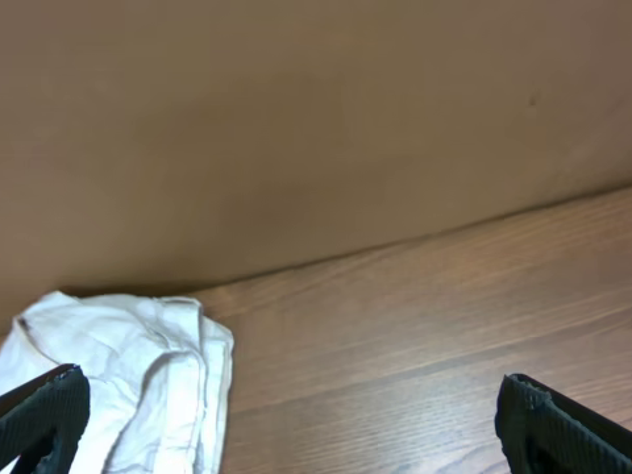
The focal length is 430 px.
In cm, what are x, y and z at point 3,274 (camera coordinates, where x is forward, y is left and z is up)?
(43.6, 33.3, -4.0)

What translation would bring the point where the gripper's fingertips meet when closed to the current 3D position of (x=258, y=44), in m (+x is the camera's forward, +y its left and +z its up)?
(0.165, 0.030, 0.152)

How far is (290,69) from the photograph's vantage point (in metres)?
0.28

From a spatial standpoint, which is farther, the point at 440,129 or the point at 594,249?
the point at 594,249

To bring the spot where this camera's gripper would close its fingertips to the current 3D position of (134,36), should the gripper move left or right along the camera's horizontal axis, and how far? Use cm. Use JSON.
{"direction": "left", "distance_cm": 9.7}

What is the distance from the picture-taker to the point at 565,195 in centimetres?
57.4

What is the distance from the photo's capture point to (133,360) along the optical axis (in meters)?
0.42

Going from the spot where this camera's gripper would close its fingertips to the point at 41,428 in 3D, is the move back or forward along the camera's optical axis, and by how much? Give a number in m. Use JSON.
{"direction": "back", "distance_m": 0.019}

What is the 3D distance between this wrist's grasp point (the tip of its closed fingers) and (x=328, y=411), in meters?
0.42

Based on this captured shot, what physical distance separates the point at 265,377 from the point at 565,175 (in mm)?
432

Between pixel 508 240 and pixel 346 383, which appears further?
pixel 508 240

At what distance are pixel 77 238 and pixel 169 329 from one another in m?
0.13

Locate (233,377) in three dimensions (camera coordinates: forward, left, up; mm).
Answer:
(516, 101, -171)

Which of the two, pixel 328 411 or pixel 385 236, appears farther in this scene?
pixel 385 236

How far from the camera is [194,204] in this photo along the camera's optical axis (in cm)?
39.8

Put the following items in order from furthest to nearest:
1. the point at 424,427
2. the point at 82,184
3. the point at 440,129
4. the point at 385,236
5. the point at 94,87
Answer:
the point at 385,236
the point at 424,427
the point at 440,129
the point at 82,184
the point at 94,87

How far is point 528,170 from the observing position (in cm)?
48.7

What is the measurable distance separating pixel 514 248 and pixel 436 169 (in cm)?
20.9

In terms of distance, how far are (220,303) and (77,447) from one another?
0.49 m

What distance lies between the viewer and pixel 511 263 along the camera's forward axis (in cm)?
55.9

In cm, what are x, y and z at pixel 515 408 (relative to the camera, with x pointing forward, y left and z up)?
(9.0, -4.1, -3.6)

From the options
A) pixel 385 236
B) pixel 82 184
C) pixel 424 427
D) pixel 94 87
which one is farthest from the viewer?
pixel 385 236

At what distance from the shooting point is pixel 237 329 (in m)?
0.55

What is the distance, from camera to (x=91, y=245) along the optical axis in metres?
0.42

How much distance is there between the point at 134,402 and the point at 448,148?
0.40m

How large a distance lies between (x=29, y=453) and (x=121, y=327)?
15.51 inches

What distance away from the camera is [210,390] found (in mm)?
461
